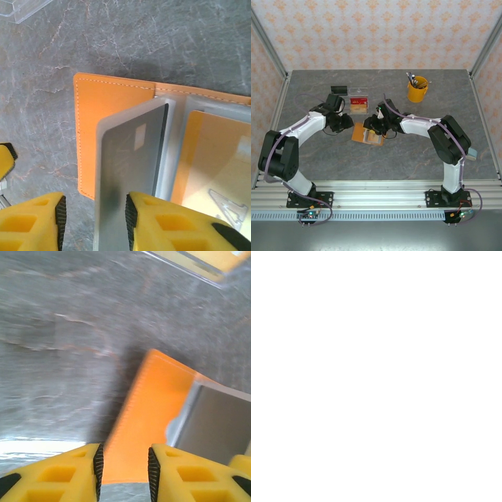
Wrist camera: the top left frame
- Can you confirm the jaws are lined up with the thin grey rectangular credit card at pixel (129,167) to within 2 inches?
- Yes
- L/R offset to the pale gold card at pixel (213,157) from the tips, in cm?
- For the pale gold card at pixel (213,157): 5.4 centimeters to the right.
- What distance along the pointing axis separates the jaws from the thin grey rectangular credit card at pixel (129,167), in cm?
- Roughly 0.6 centimeters ahead of the tips.
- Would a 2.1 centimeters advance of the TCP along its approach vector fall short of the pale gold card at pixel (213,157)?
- No
